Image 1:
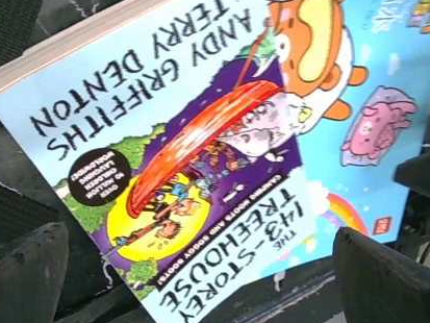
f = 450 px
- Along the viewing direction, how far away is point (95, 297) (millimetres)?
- ~275 millimetres
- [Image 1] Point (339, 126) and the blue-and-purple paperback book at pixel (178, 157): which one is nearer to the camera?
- the blue-and-purple paperback book at pixel (178, 157)
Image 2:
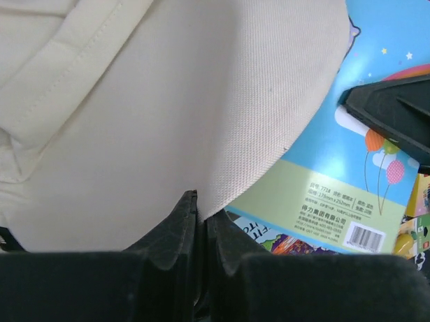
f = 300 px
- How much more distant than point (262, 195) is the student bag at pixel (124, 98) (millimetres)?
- ~49 millimetres
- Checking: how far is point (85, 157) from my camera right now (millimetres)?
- ~258 millimetres
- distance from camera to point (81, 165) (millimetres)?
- ~260 millimetres
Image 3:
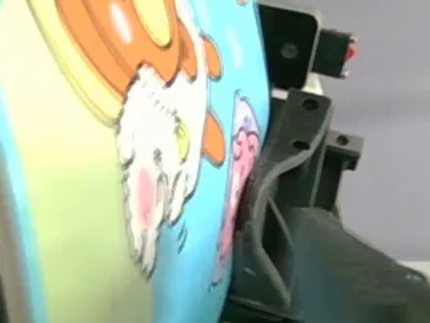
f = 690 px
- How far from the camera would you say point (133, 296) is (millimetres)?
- ~128 millimetres
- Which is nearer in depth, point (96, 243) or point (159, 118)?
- point (96, 243)
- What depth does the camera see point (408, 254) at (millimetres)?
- ~841 millimetres
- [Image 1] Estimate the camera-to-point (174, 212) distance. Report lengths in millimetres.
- ~251 millimetres
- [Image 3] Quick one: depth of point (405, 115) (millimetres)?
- ~883 millimetres
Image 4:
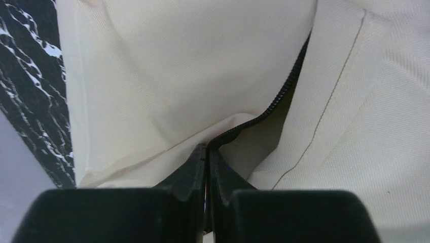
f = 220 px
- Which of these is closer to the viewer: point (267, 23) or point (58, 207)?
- point (58, 207)
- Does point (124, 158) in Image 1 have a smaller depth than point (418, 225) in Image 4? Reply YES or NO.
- NO
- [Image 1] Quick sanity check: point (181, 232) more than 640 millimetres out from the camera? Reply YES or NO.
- NO
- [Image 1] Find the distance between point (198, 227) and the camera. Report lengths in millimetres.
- ~266 millimetres
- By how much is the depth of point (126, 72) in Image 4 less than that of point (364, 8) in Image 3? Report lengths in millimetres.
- 778 millimetres
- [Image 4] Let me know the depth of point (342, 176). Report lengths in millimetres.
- ~129 millimetres
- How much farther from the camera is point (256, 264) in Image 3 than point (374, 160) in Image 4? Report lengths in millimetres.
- 126 millimetres
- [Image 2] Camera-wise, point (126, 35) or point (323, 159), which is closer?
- point (323, 159)
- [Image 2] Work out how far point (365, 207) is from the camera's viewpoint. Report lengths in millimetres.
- ~206 millimetres
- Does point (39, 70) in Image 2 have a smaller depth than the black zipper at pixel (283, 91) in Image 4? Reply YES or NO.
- NO
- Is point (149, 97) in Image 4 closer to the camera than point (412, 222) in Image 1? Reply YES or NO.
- YES
